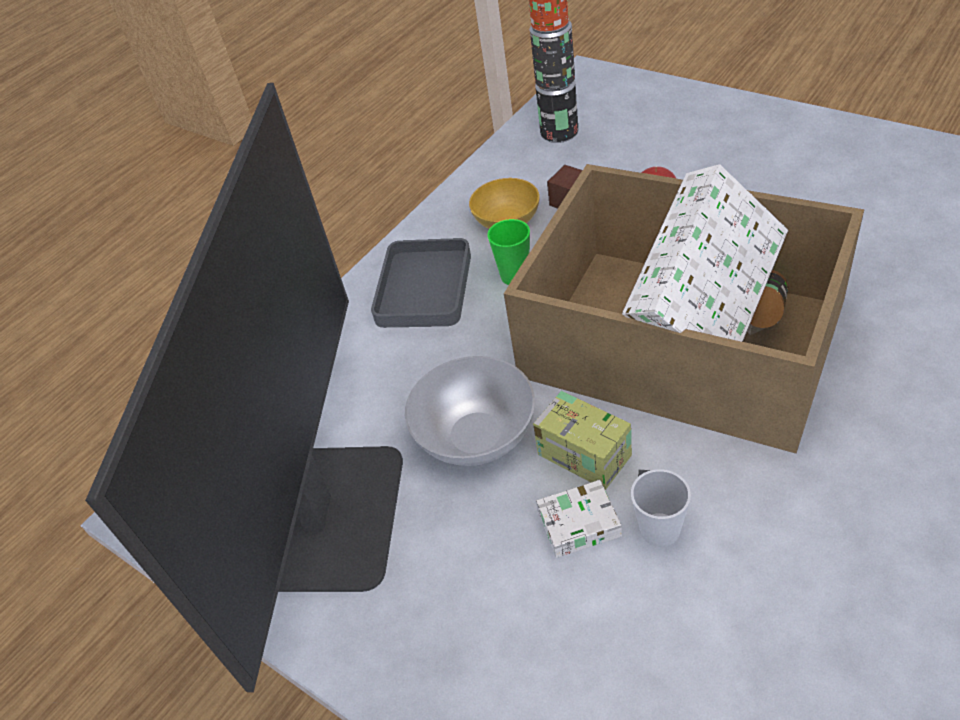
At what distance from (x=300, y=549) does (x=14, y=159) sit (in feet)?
8.712

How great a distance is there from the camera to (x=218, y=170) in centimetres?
292.0

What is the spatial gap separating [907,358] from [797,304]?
17.1cm

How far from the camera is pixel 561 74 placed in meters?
1.583

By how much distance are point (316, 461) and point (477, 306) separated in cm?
36.7

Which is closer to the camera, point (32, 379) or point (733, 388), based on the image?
point (733, 388)

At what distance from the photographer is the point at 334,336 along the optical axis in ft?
3.946

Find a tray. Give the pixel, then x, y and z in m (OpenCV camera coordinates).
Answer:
(422, 283), at (-0.096, -0.127, 1.466)

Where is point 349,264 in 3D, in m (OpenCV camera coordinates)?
(-0.369, -0.270, 2.496)

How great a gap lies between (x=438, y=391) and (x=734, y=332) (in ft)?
1.357

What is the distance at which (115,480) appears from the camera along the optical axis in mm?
666

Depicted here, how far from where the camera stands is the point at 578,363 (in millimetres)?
1212

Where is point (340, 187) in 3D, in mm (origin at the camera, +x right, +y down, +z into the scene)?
(-436, -539, 2756)

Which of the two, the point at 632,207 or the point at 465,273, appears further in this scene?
the point at 465,273

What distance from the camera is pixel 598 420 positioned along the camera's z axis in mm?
1137

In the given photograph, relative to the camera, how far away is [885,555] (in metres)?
1.033

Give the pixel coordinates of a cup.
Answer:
(510,253)

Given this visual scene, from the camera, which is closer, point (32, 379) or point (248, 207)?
point (248, 207)

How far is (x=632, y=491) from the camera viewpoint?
1.046 metres
